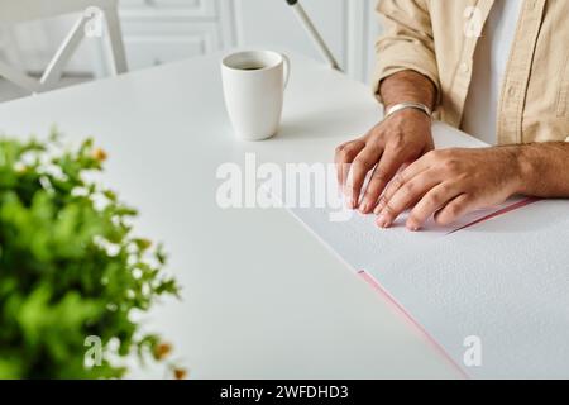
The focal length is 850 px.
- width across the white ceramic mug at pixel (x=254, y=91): 7.5 centimeters.
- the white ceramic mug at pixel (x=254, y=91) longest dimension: 11.1 centimeters.
